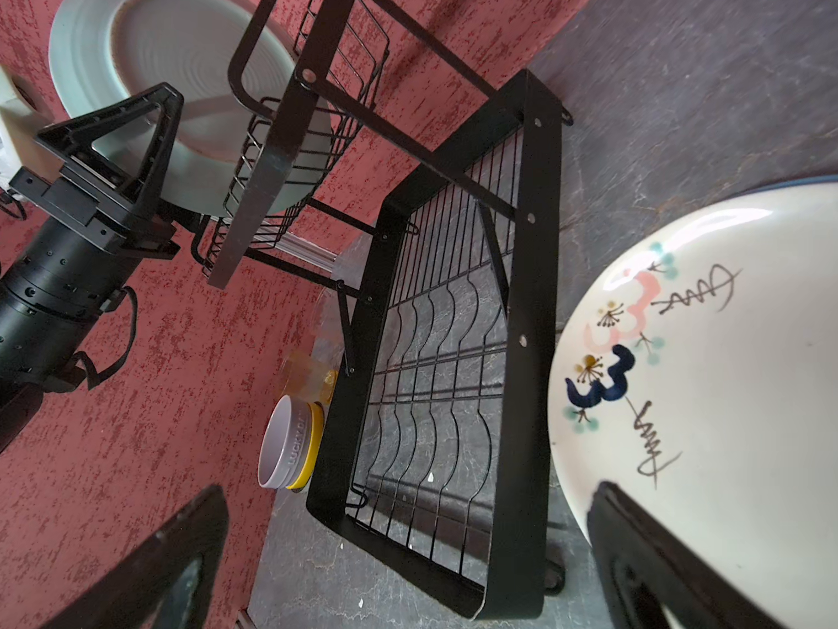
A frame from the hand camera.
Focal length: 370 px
Operator: How much space is there between your fingertips and the plate at <746, 375>? (Unit: centimeters) A rough figure will do.
Robot: around 19 cm
